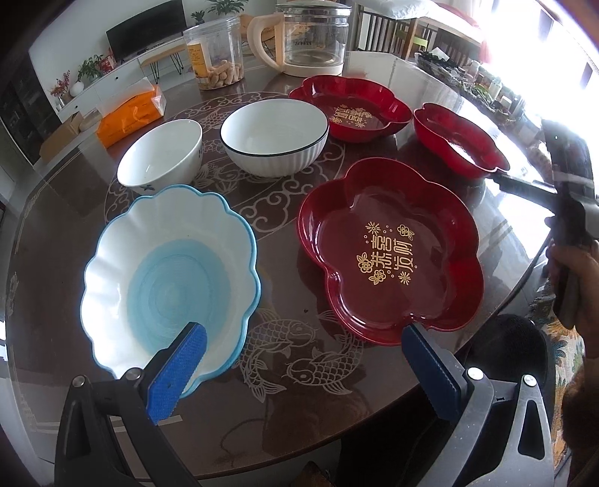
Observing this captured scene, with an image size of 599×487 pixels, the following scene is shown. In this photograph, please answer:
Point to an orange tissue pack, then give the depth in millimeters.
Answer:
(131,112), 275 millimeters

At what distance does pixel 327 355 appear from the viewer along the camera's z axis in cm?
17.6

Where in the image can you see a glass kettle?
(311, 38)

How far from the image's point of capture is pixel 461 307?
0.553ft

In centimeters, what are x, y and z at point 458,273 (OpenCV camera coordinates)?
(15.1, 1.6, 18.7)

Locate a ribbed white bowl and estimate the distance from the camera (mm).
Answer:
[275, 139], 237 mm

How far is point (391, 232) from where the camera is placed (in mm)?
216

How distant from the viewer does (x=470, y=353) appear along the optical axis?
0.583 feet

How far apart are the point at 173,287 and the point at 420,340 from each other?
0.197 m

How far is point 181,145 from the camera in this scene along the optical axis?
0.764ft

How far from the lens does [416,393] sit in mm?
167

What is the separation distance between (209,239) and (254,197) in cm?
7.0

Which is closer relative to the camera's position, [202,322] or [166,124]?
[202,322]

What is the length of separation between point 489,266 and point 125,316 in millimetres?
400

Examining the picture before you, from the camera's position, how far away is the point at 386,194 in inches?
8.96

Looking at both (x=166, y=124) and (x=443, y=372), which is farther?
(x=166, y=124)

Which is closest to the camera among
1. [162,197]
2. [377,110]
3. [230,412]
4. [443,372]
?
[443,372]

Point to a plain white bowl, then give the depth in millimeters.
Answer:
(161,157), 231 millimeters

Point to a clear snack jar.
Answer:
(215, 53)

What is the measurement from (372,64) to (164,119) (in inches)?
20.86

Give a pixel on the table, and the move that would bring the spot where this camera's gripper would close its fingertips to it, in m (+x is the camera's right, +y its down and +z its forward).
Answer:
(285, 210), offset (-0.018, -0.083, 0.100)

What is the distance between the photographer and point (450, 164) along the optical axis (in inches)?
9.77

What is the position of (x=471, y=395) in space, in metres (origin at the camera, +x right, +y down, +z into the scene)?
(0.056, 0.046, 0.050)
